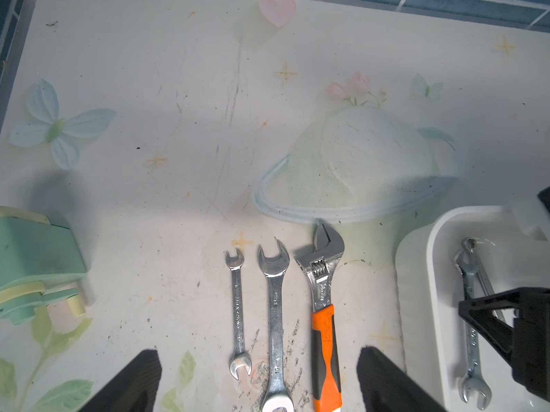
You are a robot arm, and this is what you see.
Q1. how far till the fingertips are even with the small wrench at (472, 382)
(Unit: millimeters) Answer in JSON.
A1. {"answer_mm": 84}

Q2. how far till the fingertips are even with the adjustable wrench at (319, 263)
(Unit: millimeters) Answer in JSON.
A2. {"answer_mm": 144}

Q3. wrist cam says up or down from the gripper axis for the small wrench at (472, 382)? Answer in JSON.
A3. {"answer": "down"}

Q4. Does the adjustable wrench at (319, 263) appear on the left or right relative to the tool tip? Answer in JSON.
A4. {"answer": "right"}

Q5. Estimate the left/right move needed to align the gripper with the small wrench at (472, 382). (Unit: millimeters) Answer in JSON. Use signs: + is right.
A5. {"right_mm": 231}

